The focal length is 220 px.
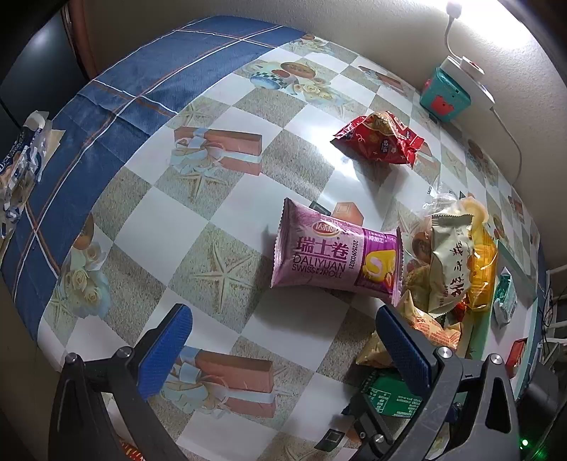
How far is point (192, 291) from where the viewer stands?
15.1 centimetres

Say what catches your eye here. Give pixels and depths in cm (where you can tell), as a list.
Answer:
- red pack [379, 139]: 19.3 cm
- purple Swiss roll pack [333, 259]: 14.0 cm
- teal box [445, 93]

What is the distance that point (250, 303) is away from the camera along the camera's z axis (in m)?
0.157

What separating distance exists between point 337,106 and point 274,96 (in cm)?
8.0

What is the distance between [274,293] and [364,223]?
104 mm

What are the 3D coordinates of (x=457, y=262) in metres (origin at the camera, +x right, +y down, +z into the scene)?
(0.152, 0.017, 0.144)

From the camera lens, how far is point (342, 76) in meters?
0.259

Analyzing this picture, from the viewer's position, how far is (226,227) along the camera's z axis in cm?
16.9

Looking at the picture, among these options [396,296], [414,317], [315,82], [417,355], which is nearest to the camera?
[417,355]

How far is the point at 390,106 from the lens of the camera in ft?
0.846

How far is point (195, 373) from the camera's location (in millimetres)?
133

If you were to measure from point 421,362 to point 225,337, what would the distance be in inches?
5.12

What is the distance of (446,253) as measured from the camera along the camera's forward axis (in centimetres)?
14.4

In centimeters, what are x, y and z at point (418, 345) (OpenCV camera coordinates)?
(5.5, 4.1, 6.9)

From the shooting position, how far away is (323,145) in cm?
20.8

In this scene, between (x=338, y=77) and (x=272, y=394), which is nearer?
(x=272, y=394)

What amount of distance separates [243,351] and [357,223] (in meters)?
0.145

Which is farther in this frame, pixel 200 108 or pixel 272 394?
pixel 200 108
